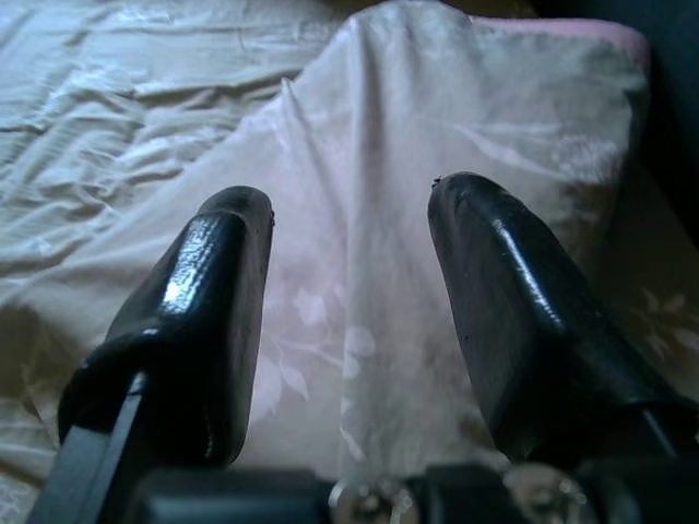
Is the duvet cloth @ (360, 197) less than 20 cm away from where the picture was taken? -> no
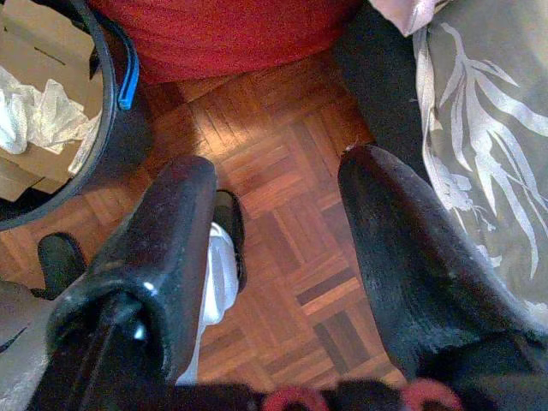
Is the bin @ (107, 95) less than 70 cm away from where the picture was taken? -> yes
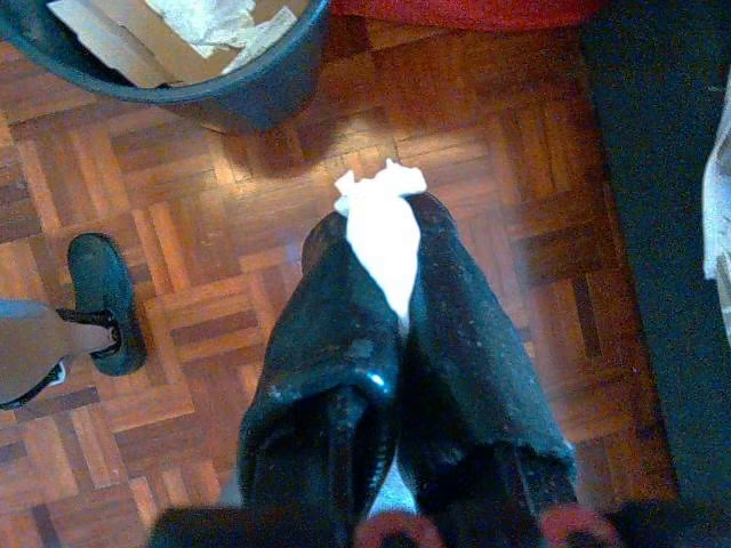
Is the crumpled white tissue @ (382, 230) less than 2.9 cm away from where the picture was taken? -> no
